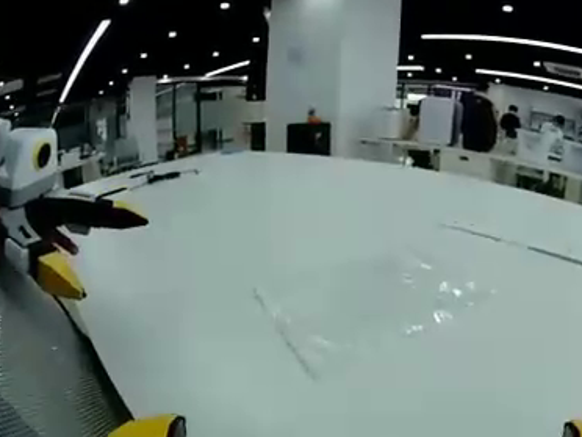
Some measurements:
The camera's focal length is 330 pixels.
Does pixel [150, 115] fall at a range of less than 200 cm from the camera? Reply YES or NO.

NO

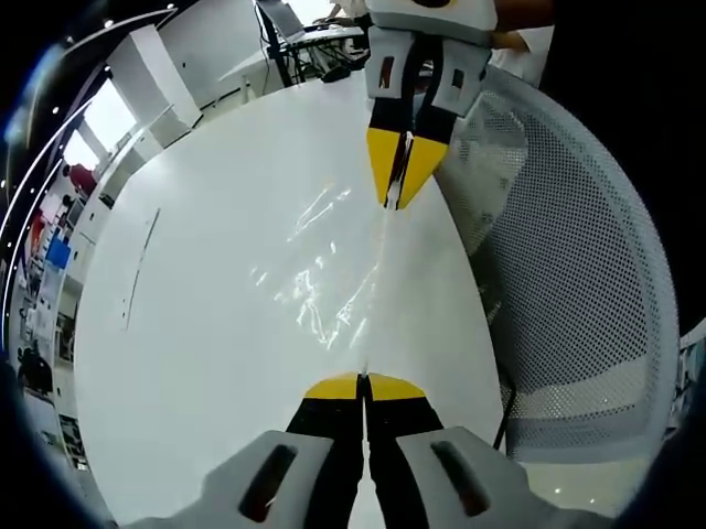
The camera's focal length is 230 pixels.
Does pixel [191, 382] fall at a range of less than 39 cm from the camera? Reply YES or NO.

YES

